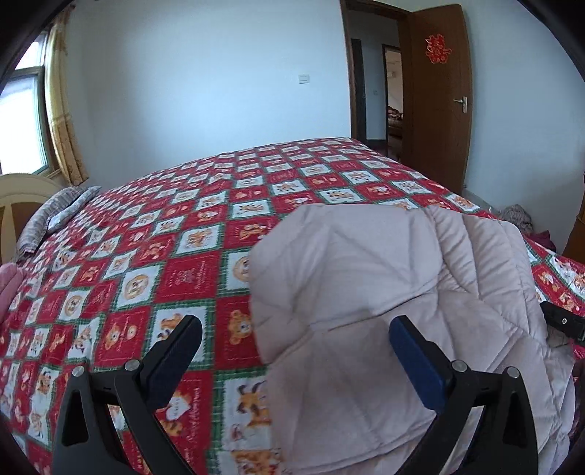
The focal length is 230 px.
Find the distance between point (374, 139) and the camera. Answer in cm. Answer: It's roughly 358.1 cm from the lens.
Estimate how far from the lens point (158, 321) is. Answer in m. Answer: Maybe 0.237 m.
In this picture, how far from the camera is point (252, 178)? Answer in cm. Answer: Looks like 63.2 cm.
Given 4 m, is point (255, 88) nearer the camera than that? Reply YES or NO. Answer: YES.
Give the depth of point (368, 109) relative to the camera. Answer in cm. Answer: Point (368, 109) sits about 321.2 cm away.
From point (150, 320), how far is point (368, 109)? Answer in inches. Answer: Straight line: 165.2 in.
